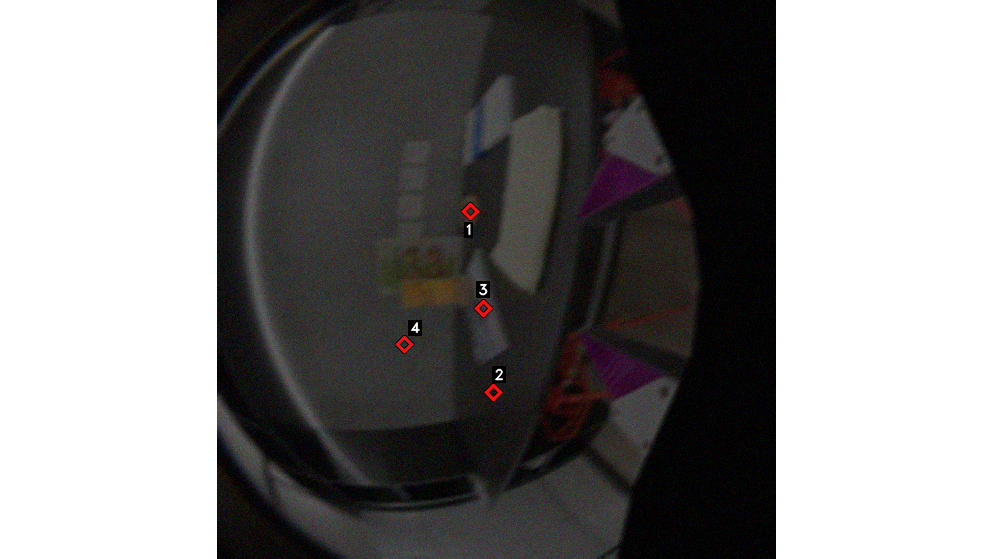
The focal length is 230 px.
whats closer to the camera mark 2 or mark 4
mark 2
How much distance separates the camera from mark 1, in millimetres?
735 mm
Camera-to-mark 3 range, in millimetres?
658 mm
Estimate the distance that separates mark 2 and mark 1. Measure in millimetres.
585 mm
